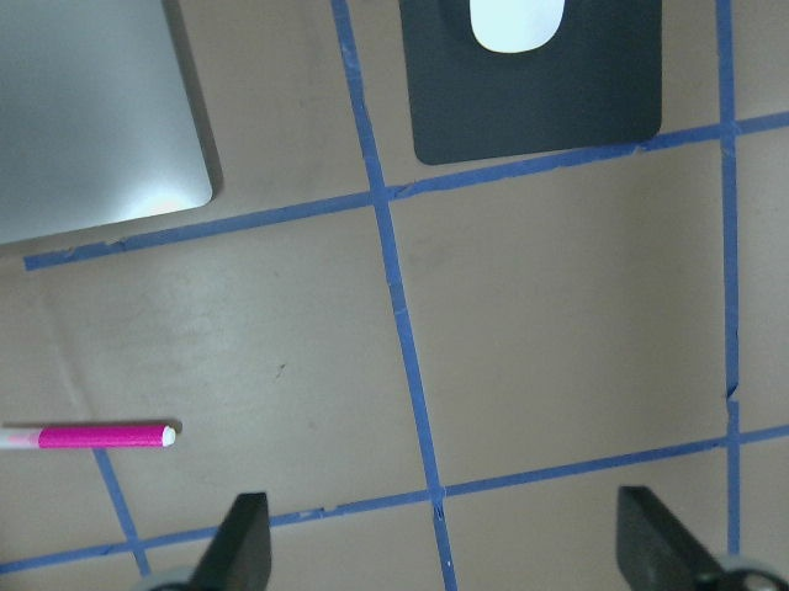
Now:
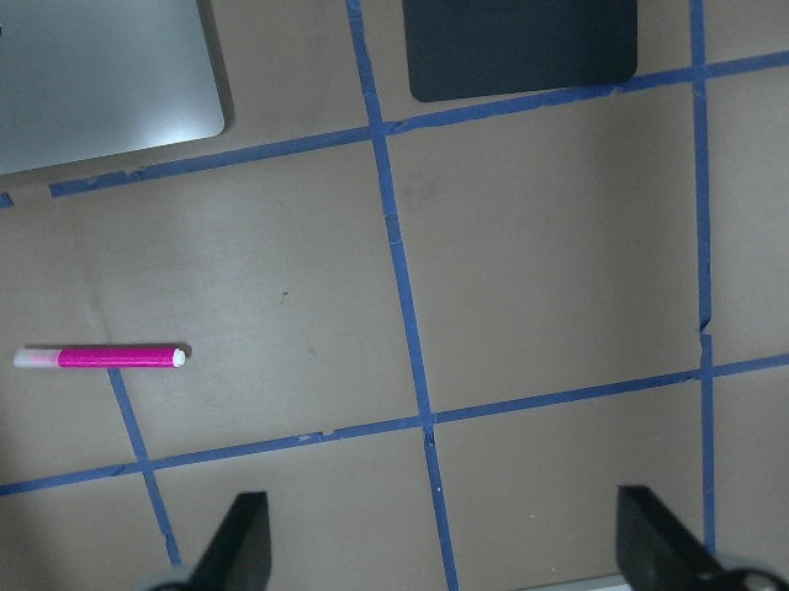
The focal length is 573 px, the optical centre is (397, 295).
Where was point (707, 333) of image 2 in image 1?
[733, 399]
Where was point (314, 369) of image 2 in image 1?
[315, 445]
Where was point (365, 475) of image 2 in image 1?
[370, 551]
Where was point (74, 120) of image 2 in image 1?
[48, 190]
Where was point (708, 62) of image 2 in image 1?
[738, 117]
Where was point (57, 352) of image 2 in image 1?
[37, 432]
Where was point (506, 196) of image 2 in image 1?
[519, 262]
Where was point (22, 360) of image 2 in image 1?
[1, 440]
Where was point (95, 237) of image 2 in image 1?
[75, 311]
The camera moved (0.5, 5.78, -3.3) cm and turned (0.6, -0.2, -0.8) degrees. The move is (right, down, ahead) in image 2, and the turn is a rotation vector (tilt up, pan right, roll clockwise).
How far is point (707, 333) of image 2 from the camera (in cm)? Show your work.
Same point in image 1: (733, 399)
Lens distortion: small
Without the rotation = (733, 399) rotated by (-0.6, 0.2, 0.8) degrees = (735, 410)
Parallax in y = 410 - 333 = 77 px
Pixels from centre = 410 - 295 = 115 px
Depth = (focal length * move down - pixels from centre * move ahead) / parallax = (573 * 5.78 - 115 * (-3.3)) / 77 = (3311.94 - (-379.5)) / 77 = 3691.44 / 77 = 47.9 cm
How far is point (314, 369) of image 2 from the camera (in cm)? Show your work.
Same point in image 1: (315, 445)
Lens distortion: small
Without the rotation = (315, 445) rotated by (-0.6, 0.2, 0.8) degrees = (315, 450)
Parallax in y = 450 - 369 = 81 px
Pixels from centre = 450 - 295 = 155 px
Depth = (focal length * move down - pixels from centre * move ahead) / parallax = (573 * 5.78 - 155 * (-3.3)) / 81 = (3311.94 - (-511.5)) / 81 = 3823.44 / 81 = 47.2 cm
